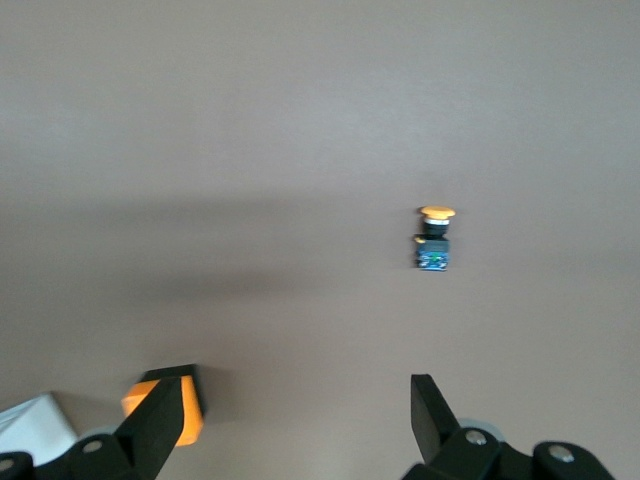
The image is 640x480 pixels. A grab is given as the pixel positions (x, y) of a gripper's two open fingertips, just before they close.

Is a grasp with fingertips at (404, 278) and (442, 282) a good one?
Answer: No

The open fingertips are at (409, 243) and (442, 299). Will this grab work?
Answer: No

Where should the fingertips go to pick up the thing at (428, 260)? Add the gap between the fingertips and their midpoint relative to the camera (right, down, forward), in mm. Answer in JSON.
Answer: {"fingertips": [[407, 236], [452, 238]], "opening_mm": 58, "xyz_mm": [138, -5, 496]}

